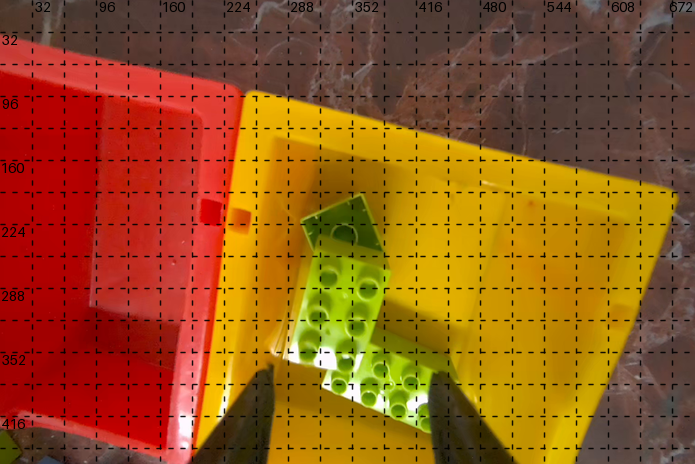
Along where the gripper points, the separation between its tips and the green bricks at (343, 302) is 4.1 cm.
